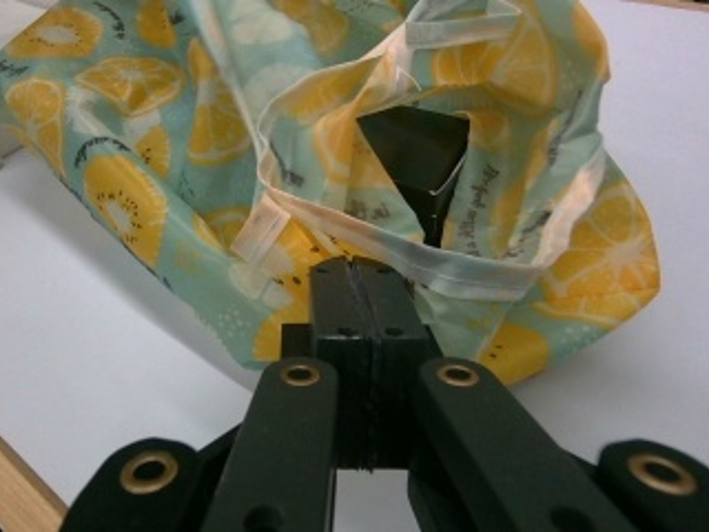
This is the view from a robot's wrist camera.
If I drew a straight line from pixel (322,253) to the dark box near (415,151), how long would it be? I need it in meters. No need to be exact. 0.07 m
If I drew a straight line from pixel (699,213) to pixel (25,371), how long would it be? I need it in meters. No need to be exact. 0.30 m
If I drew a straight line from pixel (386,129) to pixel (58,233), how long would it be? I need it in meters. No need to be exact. 0.17 m
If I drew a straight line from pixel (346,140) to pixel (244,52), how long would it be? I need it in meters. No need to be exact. 0.06 m
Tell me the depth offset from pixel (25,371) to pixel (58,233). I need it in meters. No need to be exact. 0.05 m
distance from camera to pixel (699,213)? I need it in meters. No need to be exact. 0.24 m
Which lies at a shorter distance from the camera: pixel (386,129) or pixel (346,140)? pixel (346,140)
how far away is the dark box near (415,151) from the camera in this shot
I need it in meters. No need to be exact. 0.18 m
